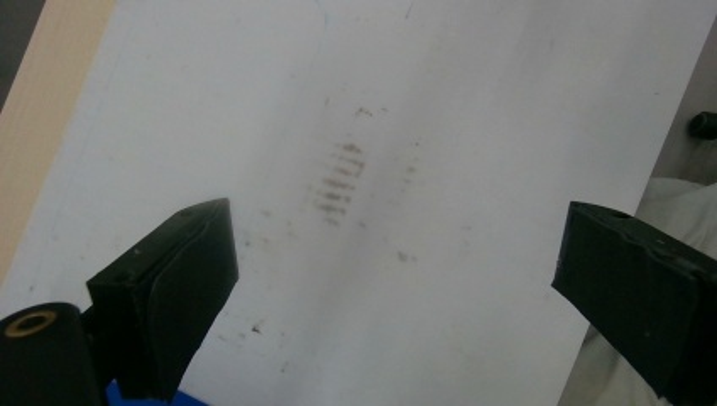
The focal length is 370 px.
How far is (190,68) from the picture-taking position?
0.34 meters

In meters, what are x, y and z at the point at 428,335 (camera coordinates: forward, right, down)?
(0.307, 0.060, 0.112)

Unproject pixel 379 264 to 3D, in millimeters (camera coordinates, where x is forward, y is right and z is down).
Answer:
(313, 19, 53)

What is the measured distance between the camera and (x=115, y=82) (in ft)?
1.12

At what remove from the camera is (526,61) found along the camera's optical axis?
0.31 meters

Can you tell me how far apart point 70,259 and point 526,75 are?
1.453 feet

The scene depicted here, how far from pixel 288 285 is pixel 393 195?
120mm

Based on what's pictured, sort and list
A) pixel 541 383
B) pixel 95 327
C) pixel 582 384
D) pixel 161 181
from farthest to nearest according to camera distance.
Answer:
pixel 582 384
pixel 161 181
pixel 541 383
pixel 95 327

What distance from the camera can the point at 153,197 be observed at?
0.33 m

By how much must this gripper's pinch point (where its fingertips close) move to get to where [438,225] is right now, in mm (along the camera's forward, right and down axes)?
(197, 59, 13)

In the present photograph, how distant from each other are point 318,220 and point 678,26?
338mm

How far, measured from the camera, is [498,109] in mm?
309

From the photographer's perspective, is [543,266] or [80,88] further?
[80,88]

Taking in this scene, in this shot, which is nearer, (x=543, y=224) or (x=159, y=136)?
(x=543, y=224)

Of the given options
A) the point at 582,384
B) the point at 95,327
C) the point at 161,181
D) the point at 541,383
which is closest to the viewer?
the point at 95,327

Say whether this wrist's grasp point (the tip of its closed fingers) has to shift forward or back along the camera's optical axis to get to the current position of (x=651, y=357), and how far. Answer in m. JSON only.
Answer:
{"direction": "back", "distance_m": 0.045}

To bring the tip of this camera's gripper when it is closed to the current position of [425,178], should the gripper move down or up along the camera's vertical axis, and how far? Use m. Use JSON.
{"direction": "up", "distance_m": 0.027}

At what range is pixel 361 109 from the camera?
12.57 inches

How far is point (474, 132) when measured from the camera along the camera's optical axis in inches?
12.20

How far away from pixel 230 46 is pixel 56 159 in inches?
7.83

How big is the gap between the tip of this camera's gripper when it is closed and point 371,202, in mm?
203

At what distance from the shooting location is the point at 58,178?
0.34 metres

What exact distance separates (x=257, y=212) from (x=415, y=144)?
0.491 feet

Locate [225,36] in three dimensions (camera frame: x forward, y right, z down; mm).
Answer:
(333, -120, -152)

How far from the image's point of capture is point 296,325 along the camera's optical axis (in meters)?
0.32

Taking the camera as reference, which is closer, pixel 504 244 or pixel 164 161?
pixel 504 244

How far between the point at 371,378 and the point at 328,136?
210mm
